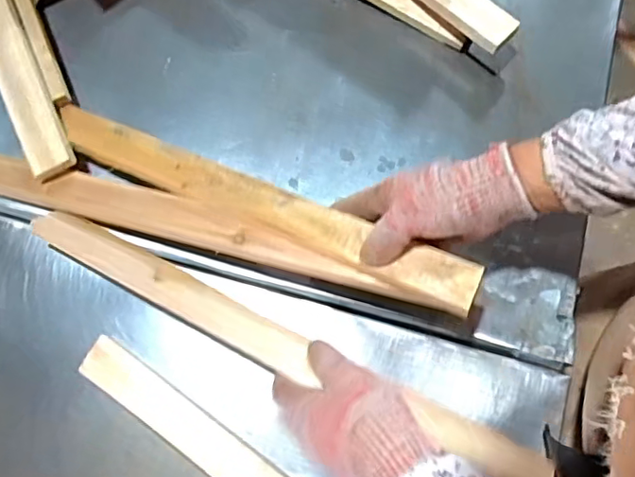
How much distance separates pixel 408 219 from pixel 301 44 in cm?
29.3

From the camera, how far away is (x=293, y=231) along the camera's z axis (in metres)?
0.487

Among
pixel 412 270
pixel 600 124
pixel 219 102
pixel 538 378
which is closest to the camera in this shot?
pixel 600 124

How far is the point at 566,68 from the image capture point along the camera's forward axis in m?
0.611

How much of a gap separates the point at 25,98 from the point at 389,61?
372 millimetres

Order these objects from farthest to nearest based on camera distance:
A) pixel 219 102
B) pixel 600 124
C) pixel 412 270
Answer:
pixel 219 102, pixel 412 270, pixel 600 124

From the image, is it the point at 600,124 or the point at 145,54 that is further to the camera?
the point at 145,54

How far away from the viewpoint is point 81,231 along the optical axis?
0.536 meters

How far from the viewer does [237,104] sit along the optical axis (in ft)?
2.007

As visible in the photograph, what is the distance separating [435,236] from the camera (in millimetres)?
448

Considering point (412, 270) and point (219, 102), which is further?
point (219, 102)

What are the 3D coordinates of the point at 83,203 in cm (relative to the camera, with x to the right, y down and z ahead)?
(-22.6, -3.4, 54.6)

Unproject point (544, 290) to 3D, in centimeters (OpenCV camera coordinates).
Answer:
(21.6, 4.9, 53.8)

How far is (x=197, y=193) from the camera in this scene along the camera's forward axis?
522 mm

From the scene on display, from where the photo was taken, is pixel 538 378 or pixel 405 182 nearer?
pixel 405 182

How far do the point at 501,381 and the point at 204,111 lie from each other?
404 mm

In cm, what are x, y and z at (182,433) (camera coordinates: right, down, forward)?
(-12.0, 17.4, 50.5)

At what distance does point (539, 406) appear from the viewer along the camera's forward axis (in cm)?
51.1

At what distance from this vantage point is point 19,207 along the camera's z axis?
1.890ft

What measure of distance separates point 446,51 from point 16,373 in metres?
0.547

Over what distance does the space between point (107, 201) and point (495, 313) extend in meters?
0.384

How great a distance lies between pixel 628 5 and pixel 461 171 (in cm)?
128.1

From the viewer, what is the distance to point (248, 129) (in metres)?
0.605
